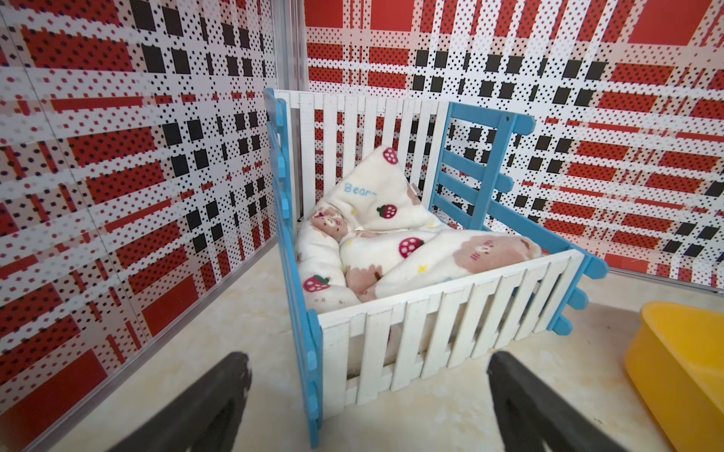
real distance the point at [458, 78] to the white-and-blue crib @ [412, 333] (inches) = 15.4
the white-and-blue crib @ [412, 333] depth (inches) = 7.9
the point at [348, 45] depth from viewpoint (inches) = 17.1
spatial distance the point at [348, 45] to the point at [524, 405] (inches) = 19.5
greater camera distance (the point at [425, 365], the point at [369, 58]) = point at [369, 58]
line length the point at [369, 58] to the point at [606, 371] (inches) = 19.9
